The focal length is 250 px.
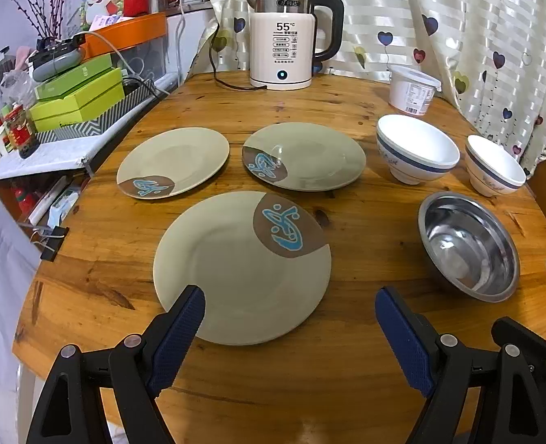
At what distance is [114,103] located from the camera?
445 millimetres

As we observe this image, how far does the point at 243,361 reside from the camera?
160 mm

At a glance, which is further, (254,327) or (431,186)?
(431,186)

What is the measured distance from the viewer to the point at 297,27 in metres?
0.389

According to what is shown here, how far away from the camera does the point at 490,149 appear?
0.272 meters

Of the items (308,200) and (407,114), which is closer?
(308,200)

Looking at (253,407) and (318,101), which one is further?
(318,101)

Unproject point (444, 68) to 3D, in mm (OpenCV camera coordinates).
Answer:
(466, -429, 472)

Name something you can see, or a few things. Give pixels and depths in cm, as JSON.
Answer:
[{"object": "white electric kettle", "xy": [284, 49], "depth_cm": 42.2}, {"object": "round wooden table", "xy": [290, 387], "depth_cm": 14.6}]

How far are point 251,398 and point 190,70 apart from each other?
27.74 inches

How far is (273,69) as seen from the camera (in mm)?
457

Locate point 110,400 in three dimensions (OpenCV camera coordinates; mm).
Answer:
(-130, 138, 127)

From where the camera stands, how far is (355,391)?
0.464 ft

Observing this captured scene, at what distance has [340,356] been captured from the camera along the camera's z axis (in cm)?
16.0

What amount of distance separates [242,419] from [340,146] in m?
0.315

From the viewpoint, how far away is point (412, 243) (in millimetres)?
226

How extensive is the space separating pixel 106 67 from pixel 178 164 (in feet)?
1.278

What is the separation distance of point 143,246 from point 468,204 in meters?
0.346
